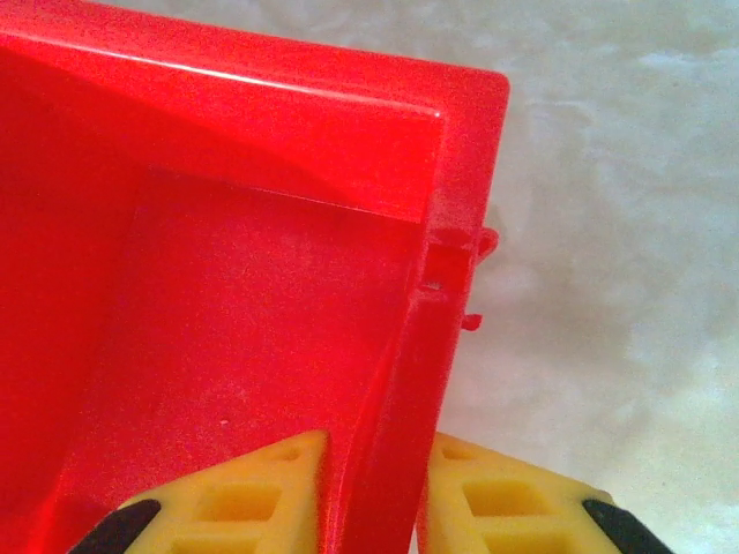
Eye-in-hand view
- Tell me: the point at column 75, row 471 or the point at column 14, row 215, which is nearer the camera?
- The closer one is the point at column 14, row 215.
- Work out how far the point at column 116, row 55 is from the camera's viewpoint.
- The point at column 116, row 55 sits about 3.2 inches away.
- So how far away from us is the point at column 25, row 60 in this picture?
- Depth: 3.6 inches.
- Which is closer to the camera if you compare the point at column 491, row 114 and the point at column 625, row 356?
- The nearer one is the point at column 491, row 114.
